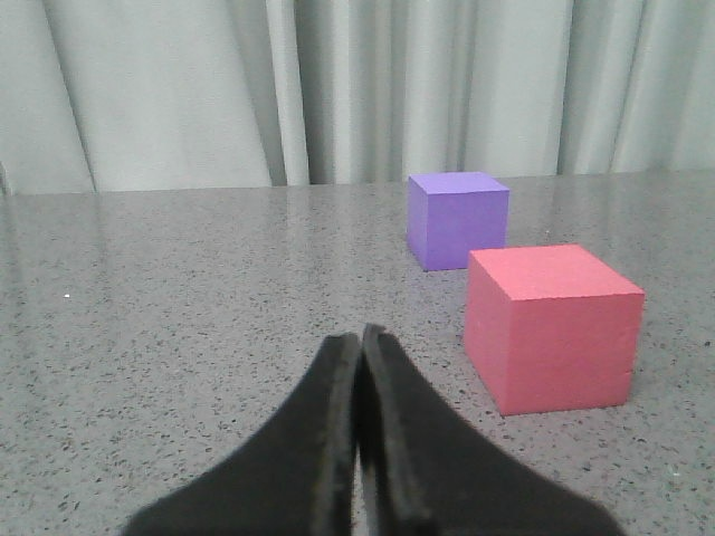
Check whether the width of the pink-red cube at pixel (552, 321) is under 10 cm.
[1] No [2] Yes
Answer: [2] Yes
